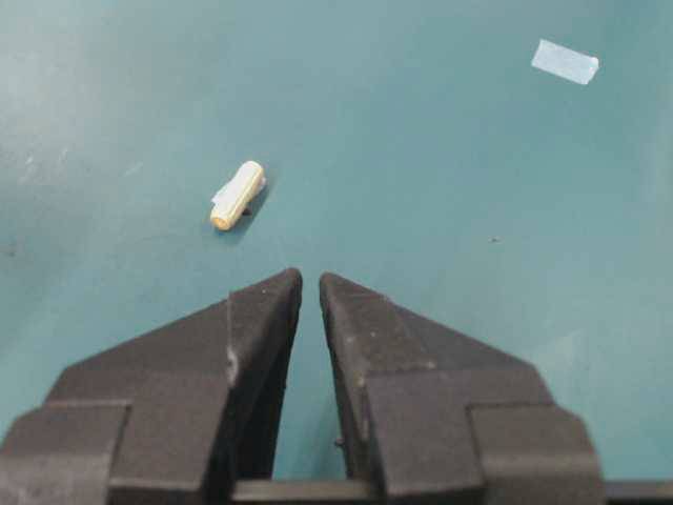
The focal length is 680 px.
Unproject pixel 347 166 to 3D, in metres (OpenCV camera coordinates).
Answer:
(0.006, -0.034, 0.247)

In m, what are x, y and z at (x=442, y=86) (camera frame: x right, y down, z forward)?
(0.044, -0.070, 0.273)

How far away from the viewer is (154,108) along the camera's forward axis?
0.25 meters

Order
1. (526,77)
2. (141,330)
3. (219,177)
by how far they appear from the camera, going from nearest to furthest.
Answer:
1. (141,330)
2. (219,177)
3. (526,77)

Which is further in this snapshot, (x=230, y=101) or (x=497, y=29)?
(x=497, y=29)

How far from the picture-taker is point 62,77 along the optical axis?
0.25 meters

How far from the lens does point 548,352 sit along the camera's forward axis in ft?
0.71

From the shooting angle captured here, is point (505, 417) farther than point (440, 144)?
No

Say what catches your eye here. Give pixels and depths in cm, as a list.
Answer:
- rod (236, 194): 22.7 cm

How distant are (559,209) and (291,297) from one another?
148 millimetres

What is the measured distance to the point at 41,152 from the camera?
0.23 metres

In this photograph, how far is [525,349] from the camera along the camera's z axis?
0.22 meters

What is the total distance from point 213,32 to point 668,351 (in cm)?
20.4

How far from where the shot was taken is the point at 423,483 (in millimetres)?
78

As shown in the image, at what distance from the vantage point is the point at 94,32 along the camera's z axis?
264 millimetres

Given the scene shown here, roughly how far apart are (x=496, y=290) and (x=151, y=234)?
0.12 metres

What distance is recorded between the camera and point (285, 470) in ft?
0.62

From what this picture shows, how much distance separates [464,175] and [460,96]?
0.131ft
